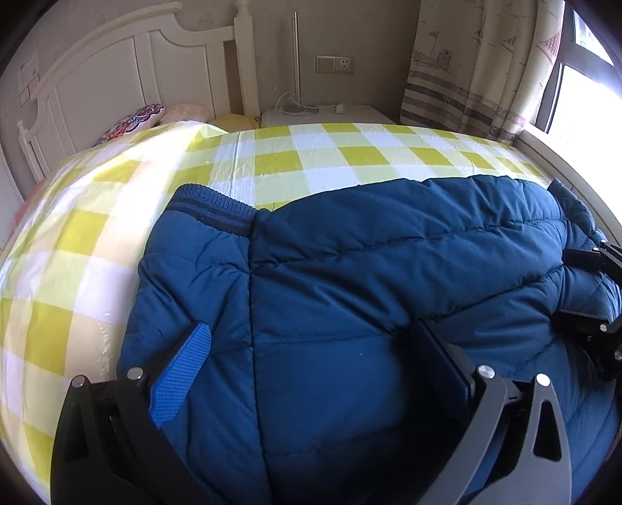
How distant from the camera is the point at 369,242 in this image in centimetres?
13.9

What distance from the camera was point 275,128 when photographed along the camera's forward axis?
0.345 metres

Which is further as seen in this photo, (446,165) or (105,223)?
(446,165)

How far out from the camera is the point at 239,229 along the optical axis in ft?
0.523

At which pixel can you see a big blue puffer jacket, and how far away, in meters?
(369, 272), 0.128 meters

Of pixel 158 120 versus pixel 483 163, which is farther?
pixel 158 120

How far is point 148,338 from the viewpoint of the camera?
89mm

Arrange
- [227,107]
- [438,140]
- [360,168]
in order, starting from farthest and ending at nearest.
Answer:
[227,107] → [438,140] → [360,168]

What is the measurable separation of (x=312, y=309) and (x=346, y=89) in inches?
42.80

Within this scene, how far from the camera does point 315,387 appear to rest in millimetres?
100

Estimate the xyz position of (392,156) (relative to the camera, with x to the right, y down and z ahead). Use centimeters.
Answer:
(10.9, -13.1, 28.8)

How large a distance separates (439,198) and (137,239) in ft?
0.856

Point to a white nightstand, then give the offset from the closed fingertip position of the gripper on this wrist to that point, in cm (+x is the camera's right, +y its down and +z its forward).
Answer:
[323,115], offset (4.9, -57.4, 68.2)

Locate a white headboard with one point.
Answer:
(117,78)

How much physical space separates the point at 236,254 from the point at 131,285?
0.353ft

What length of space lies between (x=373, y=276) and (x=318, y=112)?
912 mm

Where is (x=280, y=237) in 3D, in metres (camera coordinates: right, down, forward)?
(-0.019, -0.011, 0.148)

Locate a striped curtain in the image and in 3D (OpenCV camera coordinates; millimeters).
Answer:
(467, 78), at (520, -589, 501)

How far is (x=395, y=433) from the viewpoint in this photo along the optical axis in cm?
8.1

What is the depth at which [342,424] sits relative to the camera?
0.289ft

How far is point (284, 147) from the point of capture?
11.75 inches
